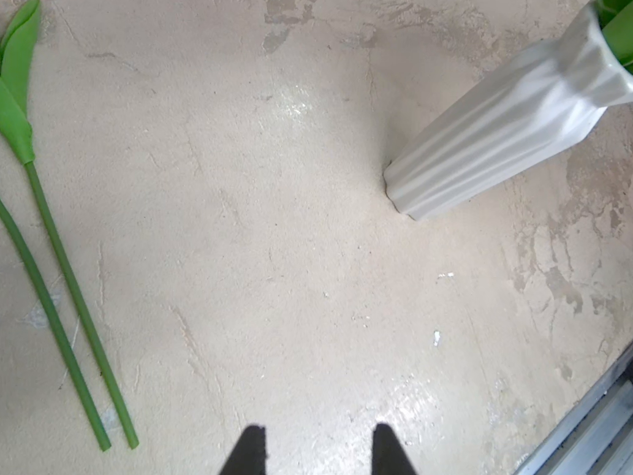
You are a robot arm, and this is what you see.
Which way, right or left, should the robot turn its wrist to bring the white vase to the middle of the picture?
Right.
In a per-half count of items, which half's total, right or left, does the white vase add to?
Right.
